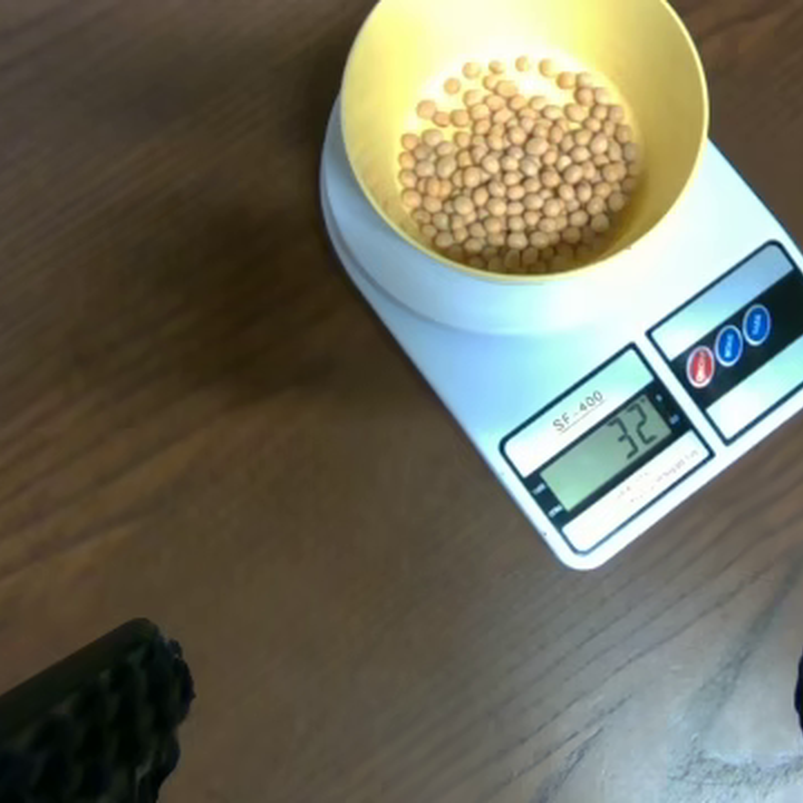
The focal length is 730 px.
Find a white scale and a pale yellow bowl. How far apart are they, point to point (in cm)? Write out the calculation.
White scale: pixel (610, 409), depth ≈ 28.3 cm
Pale yellow bowl: pixel (618, 41), depth ≈ 25.8 cm
Difference across the image ≈ 13.2 cm
Depth difference = 28.3 − 25.8 = 2.5 cm
Straight-line distance = √(difference across the image² + depth difference²) = √(13.2² + 2.5²) = 13.4 cm
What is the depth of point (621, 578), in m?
0.29
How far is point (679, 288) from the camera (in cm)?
28.8
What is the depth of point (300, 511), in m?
0.30
